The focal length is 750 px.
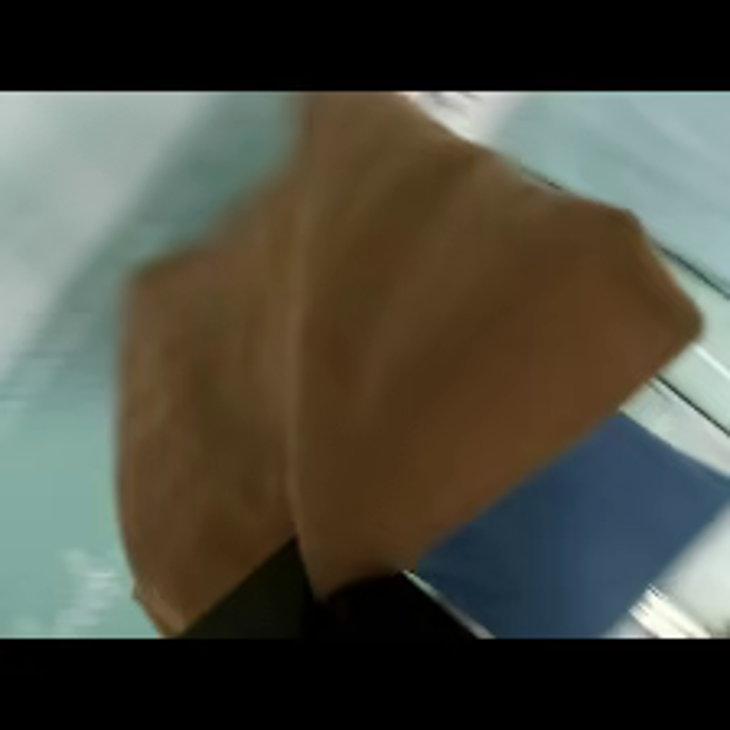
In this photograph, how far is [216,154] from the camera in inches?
18.09

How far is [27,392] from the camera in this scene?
51.1 cm

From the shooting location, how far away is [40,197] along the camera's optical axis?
0.485 metres

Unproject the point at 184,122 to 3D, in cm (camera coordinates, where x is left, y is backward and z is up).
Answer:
(8.1, -45.9, 17.4)

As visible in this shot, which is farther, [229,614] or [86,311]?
[86,311]

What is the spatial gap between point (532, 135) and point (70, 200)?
0.293 m

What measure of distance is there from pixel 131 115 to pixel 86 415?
19.6 cm

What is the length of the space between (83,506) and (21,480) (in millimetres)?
47

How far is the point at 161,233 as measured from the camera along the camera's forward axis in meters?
0.475

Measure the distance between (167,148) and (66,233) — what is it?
8.8 centimetres

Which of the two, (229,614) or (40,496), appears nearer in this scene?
(229,614)

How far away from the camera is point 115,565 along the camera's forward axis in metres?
0.524

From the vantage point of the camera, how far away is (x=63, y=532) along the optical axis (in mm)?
523

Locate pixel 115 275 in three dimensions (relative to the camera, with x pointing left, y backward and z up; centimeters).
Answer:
(13.1, -48.7, 8.5)

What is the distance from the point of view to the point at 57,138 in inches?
18.55

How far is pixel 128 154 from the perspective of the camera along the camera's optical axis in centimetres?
46.8

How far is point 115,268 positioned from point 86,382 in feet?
0.263

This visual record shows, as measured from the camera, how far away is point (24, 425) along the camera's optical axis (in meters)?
0.515

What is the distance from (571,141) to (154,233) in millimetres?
264

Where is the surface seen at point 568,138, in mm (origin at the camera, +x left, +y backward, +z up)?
(-153, -455, 163)

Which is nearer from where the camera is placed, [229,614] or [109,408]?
[229,614]
